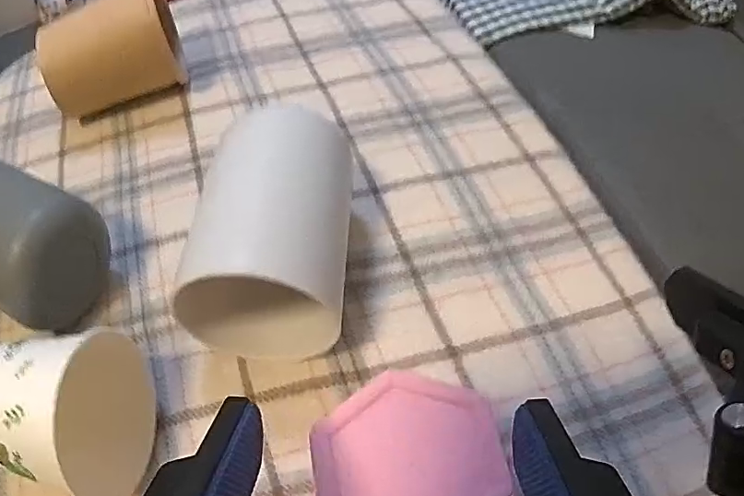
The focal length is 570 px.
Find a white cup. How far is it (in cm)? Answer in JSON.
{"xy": [269, 236], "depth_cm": 21.1}
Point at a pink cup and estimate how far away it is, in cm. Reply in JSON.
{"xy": [412, 485], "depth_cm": 13.2}
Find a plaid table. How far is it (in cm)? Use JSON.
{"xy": [426, 190], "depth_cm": 31.2}
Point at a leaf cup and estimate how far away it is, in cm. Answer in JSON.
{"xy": [53, 425], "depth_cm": 16.5}
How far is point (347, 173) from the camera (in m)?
0.26
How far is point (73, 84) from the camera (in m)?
0.32
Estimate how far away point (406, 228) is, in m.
0.30
